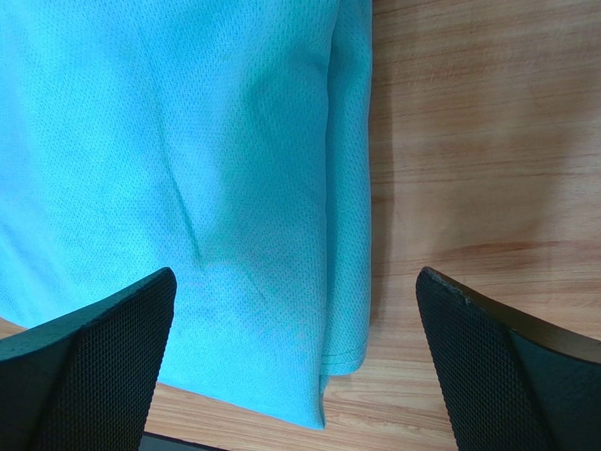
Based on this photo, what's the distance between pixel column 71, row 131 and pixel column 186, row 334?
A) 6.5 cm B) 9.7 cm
B) 9.7 cm
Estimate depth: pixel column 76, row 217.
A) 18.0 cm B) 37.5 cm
A) 18.0 cm
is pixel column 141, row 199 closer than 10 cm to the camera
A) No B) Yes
A) No
